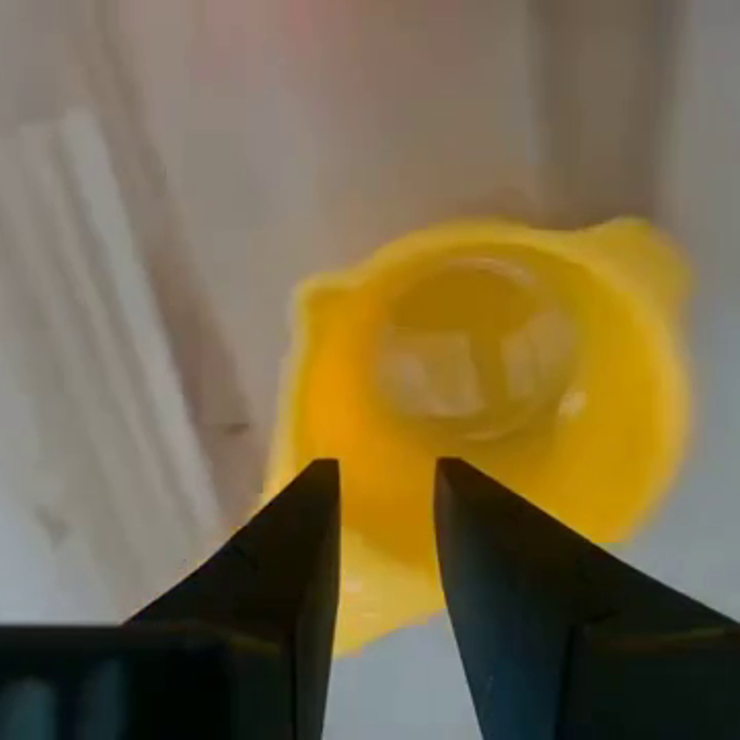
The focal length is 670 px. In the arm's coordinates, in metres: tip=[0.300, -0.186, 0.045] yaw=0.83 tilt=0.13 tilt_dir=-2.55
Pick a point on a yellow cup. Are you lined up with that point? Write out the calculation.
Yellow cup: pixel (486, 350)
Spot straight below the gripper: (404, 387)
Offset right in the image ≈ 0.019 m
Offset up in the image ≈ 0.009 m
Image right, in the arm's axes = (cos(yaw), sin(yaw)) = (cos(0.83), sin(0.83)) = (0.675, 0.738)
Image up, in the arm's axes = (-sin(yaw), cos(yaw)) = (-0.738, 0.675)
Move = offset right × image right + offset up × image up = 0.019 × (0.675, 0.738) + 0.009 × (-0.738, 0.675) = (0.006, 0.020) m
New position = tip + move = (0.300, -0.186) + (0.006, 0.020) = (0.306, -0.166) m
Distance to move = √(0.006² + 0.020²) = 0.021 m
Lined up (within 0.02 m)? 0.021 ≥ 0.02, so no
